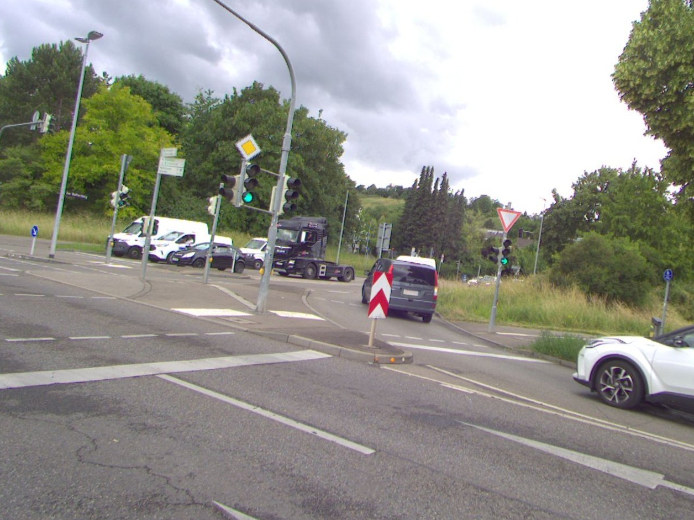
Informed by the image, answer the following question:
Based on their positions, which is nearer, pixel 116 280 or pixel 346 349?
pixel 346 349

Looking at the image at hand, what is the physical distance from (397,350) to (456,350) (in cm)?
308

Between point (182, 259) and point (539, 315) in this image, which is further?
point (182, 259)

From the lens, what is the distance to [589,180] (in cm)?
4431

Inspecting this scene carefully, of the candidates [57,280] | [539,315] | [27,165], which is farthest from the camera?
[27,165]

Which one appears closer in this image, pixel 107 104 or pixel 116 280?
pixel 116 280

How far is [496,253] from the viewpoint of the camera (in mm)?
77769

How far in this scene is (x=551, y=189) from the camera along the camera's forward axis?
43184 mm

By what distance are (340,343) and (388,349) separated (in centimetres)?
86

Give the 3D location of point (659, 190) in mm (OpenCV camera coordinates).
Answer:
(19811, -4273, 32476)

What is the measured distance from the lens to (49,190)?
47.3m

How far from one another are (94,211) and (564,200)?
41.3 metres

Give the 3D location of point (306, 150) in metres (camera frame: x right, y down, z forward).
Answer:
(-4.35, -11.99, 63.33)

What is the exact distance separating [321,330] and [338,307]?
7.31 metres

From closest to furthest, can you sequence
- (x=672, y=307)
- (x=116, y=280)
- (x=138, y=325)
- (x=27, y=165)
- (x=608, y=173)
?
(x=138, y=325) < (x=116, y=280) < (x=672, y=307) < (x=608, y=173) < (x=27, y=165)

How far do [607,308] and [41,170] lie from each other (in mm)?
45143

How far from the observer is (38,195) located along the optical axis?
4729cm

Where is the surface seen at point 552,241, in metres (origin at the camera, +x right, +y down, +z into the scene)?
(17.03, -1.48, 43.47)

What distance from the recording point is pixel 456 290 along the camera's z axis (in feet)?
88.4

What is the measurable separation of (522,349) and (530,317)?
7.48 meters

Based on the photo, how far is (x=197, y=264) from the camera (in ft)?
94.1

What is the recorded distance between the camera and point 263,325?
10.9 metres

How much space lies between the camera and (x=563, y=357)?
12725 millimetres
